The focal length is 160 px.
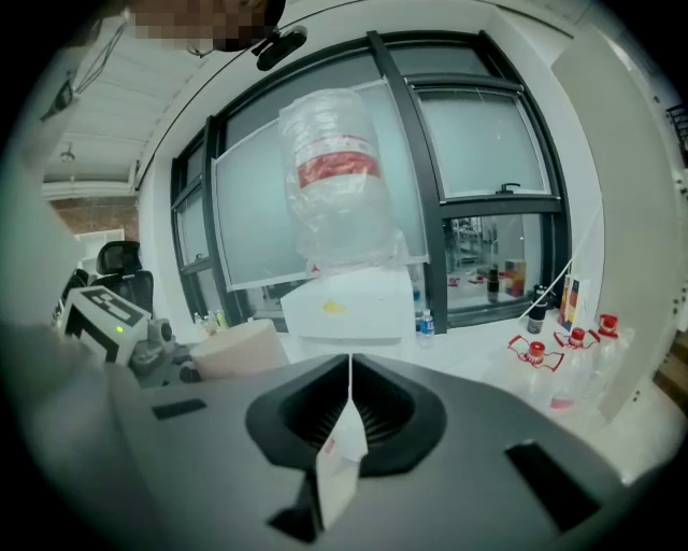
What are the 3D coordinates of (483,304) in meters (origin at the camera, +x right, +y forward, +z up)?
(0.879, 0.880, -0.188)

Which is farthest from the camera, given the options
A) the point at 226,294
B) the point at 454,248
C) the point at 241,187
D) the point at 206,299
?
the point at 206,299

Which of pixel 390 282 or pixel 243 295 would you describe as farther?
pixel 243 295

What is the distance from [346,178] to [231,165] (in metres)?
1.42

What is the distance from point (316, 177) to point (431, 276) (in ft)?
2.35

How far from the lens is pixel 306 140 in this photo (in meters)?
0.29

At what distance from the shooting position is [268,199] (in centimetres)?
100.6

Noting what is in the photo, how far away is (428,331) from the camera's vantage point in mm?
687

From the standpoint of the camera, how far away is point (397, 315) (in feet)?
0.93

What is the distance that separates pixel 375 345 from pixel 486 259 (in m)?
1.00

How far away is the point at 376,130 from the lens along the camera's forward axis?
0.74 meters

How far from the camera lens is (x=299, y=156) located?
12.08 inches

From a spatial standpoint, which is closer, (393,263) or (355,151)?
(355,151)

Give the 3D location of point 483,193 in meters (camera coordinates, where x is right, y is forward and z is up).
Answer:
(0.696, 0.648, 0.426)

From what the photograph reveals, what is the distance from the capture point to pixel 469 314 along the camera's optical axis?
82.4 cm

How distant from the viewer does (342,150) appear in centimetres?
28.7

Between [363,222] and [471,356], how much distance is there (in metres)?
0.74

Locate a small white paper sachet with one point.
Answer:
[341,452]
